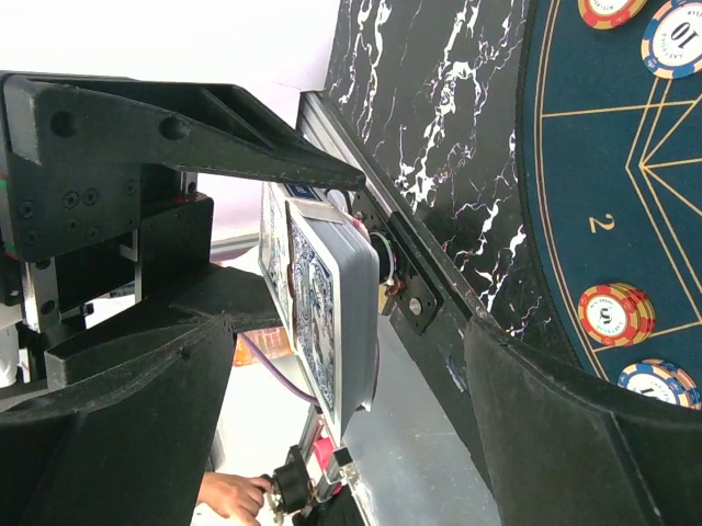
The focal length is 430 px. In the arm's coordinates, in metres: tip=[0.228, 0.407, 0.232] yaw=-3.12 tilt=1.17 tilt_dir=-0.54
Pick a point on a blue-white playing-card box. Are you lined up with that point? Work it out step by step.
Blue-white playing-card box: pixel (318, 263)
Where the gripper would land, going straight down: (347, 324)
Error right in the picture ~ 0.011 m (as if seen from straight overhead; perspective puts the point's pixel left of the landing spot)
Error up in the picture ~ 0.028 m
Picture right, in the arm's axes = (cos(yaw), sin(yaw)) = (cos(-3.12), sin(-3.12)) = (-1.000, -0.022)
Picture up, in the arm's axes = (-sin(yaw), cos(yaw)) = (0.022, -1.000)
Move = error right * picture right + error up * picture up = 0.011 * (-1.000, -0.022) + 0.028 * (0.022, -1.000) = (-0.010, -0.028) m
Goal = tip + move = (0.228, 0.407) + (-0.010, -0.028) = (0.218, 0.379) m
Distance to move = sqrt((-0.010)**2 + (-0.028)**2) = 0.030 m
Lined up (within 0.02 m)? 0.030 >= 0.02, so no
